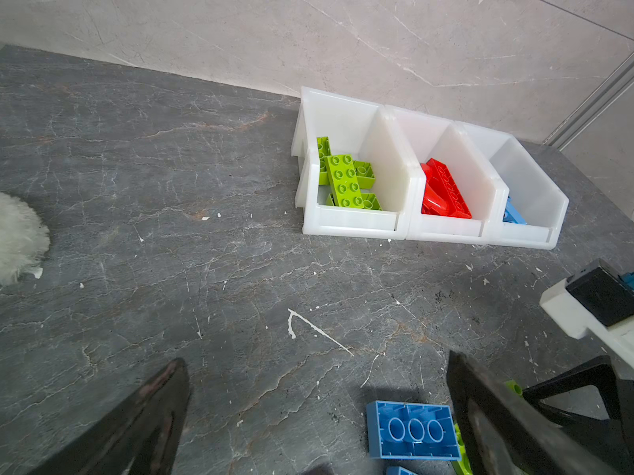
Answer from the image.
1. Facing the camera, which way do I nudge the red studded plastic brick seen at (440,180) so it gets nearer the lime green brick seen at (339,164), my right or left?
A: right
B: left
A
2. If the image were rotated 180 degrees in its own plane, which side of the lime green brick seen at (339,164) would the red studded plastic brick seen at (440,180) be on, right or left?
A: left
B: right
A
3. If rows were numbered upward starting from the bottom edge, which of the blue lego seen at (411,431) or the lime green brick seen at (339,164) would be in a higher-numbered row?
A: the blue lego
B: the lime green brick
B
